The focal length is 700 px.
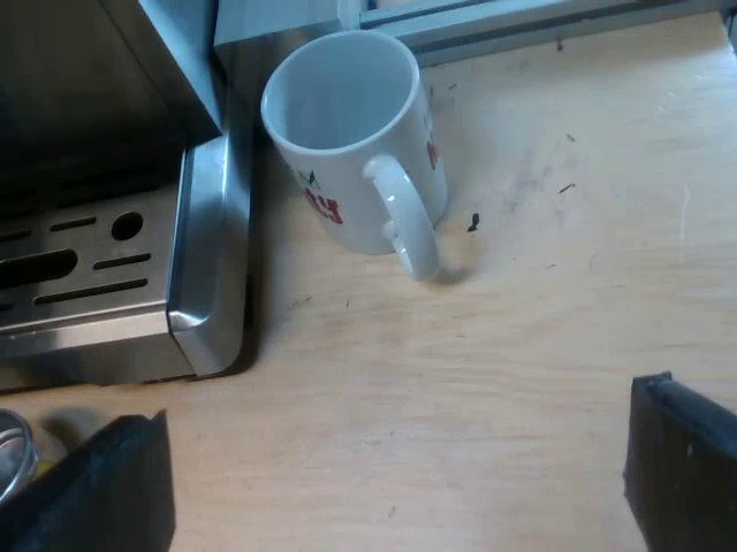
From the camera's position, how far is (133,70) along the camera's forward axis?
14.82 inches

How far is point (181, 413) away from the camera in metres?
0.391

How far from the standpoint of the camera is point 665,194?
0.385m

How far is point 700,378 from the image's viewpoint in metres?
0.332

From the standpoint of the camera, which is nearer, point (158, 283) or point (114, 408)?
point (158, 283)

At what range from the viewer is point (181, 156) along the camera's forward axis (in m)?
0.407

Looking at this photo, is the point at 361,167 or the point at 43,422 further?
the point at 43,422

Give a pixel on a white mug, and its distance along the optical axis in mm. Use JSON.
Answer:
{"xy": [346, 127], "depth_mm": 409}

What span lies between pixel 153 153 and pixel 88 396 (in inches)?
5.78

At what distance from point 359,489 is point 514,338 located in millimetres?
109

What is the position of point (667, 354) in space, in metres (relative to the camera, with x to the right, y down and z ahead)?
(0.139, 0.032, 0.342)

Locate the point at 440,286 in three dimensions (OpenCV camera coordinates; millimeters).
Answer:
(34, -1, 390)

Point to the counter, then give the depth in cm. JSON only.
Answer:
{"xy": [518, 345], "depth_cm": 36.2}

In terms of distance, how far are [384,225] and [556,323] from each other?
105 mm

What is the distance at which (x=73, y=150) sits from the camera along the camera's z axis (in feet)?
1.400

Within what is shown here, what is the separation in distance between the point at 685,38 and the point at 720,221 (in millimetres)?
136

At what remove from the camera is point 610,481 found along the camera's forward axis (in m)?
0.319

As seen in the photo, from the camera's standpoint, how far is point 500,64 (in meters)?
0.462
